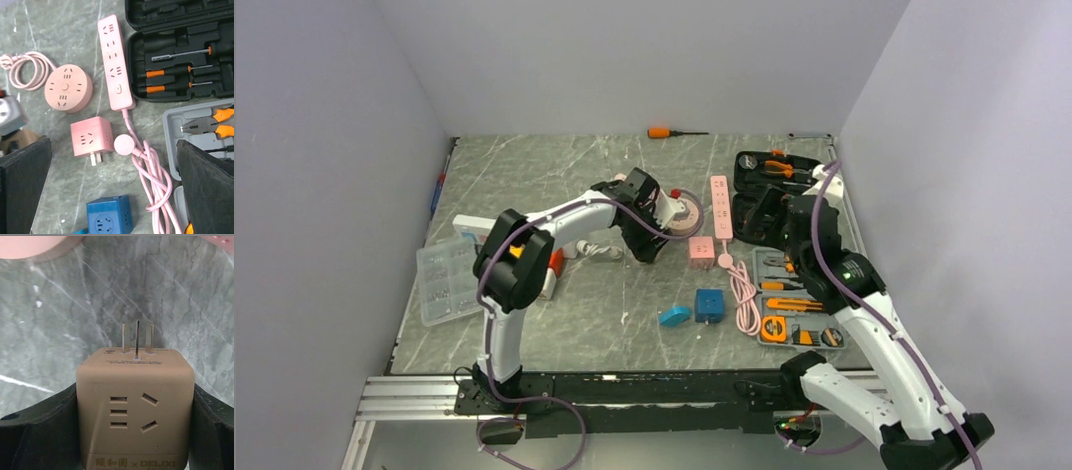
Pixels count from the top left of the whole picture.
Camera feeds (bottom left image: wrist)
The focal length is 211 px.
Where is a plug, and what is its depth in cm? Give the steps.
Position in the image: (135, 406)
Endpoints: (77, 396), (193, 396)
Apparent size = 193 − 77 = 116 px
True size ≈ 5.6 cm
Depth = focal length × true size ÷ apparent size = 211 × 5.6 ÷ 116 = 10.2 cm
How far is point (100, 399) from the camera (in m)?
0.100
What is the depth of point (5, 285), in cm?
14.6
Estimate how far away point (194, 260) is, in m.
0.152
